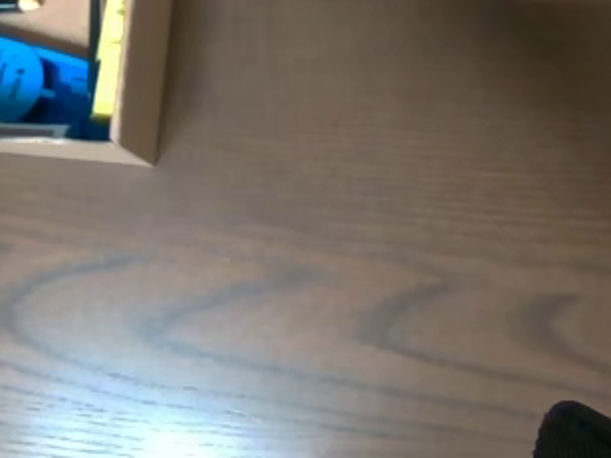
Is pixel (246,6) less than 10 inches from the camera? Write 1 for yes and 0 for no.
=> 0
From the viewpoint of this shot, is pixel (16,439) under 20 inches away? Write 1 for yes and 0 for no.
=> 1
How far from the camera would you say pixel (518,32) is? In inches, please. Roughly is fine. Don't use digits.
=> sixteen inches
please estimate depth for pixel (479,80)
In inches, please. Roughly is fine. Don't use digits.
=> sixteen inches
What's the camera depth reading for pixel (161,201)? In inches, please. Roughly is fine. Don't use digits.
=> sixteen inches
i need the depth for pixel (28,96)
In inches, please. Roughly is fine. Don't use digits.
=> fourteen inches
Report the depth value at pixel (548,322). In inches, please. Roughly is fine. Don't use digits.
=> sixteen inches
